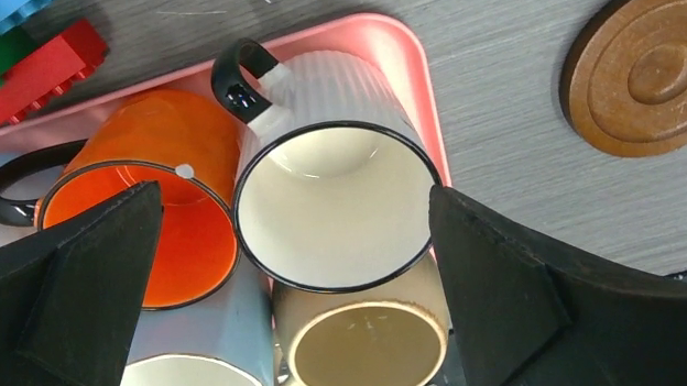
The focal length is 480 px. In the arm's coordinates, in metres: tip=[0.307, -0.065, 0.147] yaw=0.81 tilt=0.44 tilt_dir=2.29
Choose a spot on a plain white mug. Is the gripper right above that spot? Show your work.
Plain white mug: pixel (338, 175)
Where the gripper would land: (291, 142)
Gap right in the image ≈ 0.031 m
Gap up in the image ≈ -0.069 m
Image right, in the arm's axes = (cos(yaw), sin(yaw)) = (cos(0.81), sin(0.81)) = (0.689, 0.724)
Image up, in the arm's axes = (-sin(yaw), cos(yaw)) = (-0.724, 0.689)
Move = gap right × image right + gap up × image up = 0.031 × (0.689, 0.724) + (-0.069) × (-0.724, 0.689) = (0.071, -0.025) m
Goal = tip + move = (0.307, -0.065) + (0.071, -0.025) = (0.378, -0.090) m
Distance to move = √(0.071² + (-0.025)²) = 0.075 m
Lined up (within 0.02 m)? 0.075 ≥ 0.02, so no
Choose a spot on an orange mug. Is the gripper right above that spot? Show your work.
Orange mug: pixel (163, 141)
Where the gripper would land: (291, 142)
Gap right in the image ≈ -0.055 m
Gap up in the image ≈ -0.013 m
Image right, in the arm's axes = (cos(yaw), sin(yaw)) = (cos(0.81), sin(0.81)) = (0.689, 0.724)
Image up, in the arm's axes = (-sin(yaw), cos(yaw)) = (-0.724, 0.689)
Move = gap right × image right + gap up × image up = -0.055 × (0.689, 0.724) + (-0.013) × (-0.724, 0.689) = (-0.028, -0.049) m
Goal = tip + move = (0.307, -0.065) + (-0.028, -0.049) = (0.279, -0.114) m
Distance to move = √((-0.028)² + (-0.049)²) = 0.056 m
Lined up (within 0.02 m)? 0.056 ≥ 0.02, so no
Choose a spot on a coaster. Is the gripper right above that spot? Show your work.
Coaster: pixel (666, 58)
Where the gripper would land: (291, 142)
Gap right in the image ≈ 0.217 m
Gap up in the image ≈ 0.005 m
Image right, in the arm's axes = (cos(yaw), sin(yaw)) = (cos(0.81), sin(0.81)) = (0.689, 0.724)
Image up, in the arm's axes = (-sin(yaw), cos(yaw)) = (-0.724, 0.689)
Move = gap right × image right + gap up × image up = 0.217 × (0.689, 0.724) + 0.005 × (-0.724, 0.689) = (0.146, 0.161) m
Goal = tip + move = (0.307, -0.065) + (0.146, 0.161) = (0.453, 0.096) m
Distance to move = √(0.146² + 0.161²) = 0.217 m
Lined up (within 0.02 m)? 0.217 ≥ 0.02, so no
